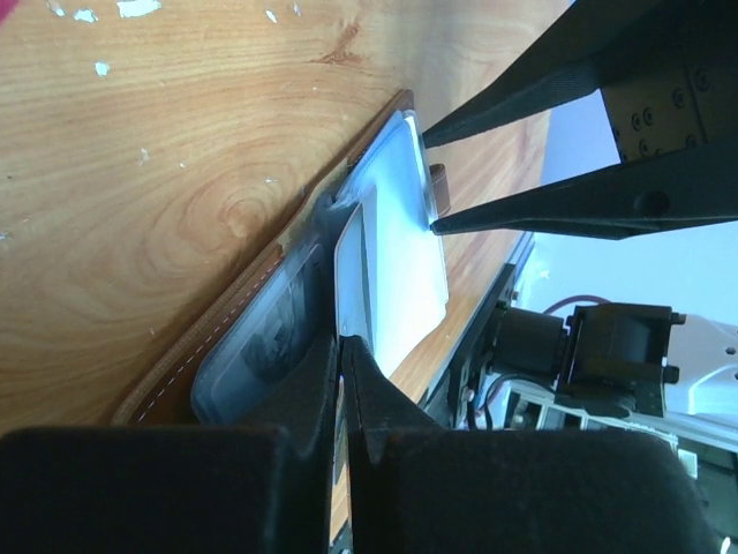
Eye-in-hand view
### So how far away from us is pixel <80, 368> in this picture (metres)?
0.086 m.

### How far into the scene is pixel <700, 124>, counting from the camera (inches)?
6.1 in.

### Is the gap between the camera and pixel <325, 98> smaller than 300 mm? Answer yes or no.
Yes.

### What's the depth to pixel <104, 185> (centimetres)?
8.4 cm.

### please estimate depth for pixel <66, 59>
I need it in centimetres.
7.3 cm.

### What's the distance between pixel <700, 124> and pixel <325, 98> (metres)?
0.113 m.

